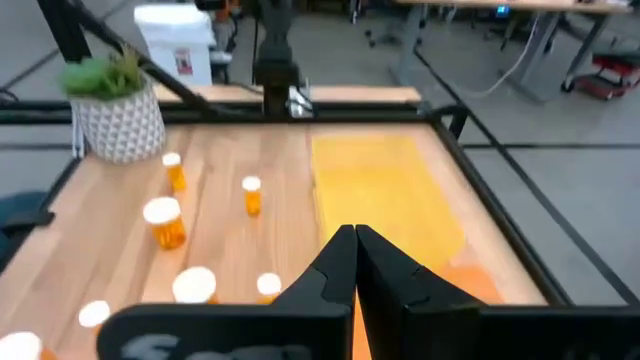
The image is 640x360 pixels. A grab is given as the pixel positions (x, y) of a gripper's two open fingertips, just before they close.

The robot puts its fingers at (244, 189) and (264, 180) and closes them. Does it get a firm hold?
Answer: No

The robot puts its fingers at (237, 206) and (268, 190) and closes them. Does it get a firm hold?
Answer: Yes

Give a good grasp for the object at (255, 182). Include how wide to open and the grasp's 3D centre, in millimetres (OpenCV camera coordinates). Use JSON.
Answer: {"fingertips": [[238, 199], [267, 196]], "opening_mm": 46, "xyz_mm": [-106, 25, 507]}

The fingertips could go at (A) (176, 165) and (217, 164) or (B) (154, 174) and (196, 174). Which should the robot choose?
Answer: B

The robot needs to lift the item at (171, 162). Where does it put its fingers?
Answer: [[161, 177], [189, 170]]

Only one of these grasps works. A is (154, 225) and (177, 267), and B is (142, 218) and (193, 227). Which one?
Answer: B

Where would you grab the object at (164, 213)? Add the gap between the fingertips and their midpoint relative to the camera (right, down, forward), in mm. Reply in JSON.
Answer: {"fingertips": [[142, 233], [190, 215]], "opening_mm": 64, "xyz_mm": [-214, 59, 450]}

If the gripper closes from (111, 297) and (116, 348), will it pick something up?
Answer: Yes

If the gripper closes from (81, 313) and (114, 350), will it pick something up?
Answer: Yes

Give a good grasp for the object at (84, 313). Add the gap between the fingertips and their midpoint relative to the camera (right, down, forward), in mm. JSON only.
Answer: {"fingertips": [[78, 327], [131, 321]], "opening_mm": 53, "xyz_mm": [-235, 154, 349]}

